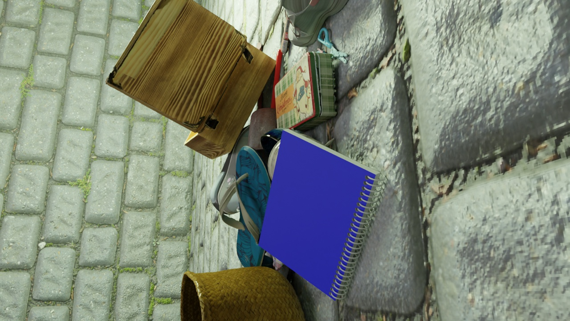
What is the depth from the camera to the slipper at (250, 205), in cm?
81.6
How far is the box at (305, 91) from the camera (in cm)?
77.0
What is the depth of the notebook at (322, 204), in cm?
60.7
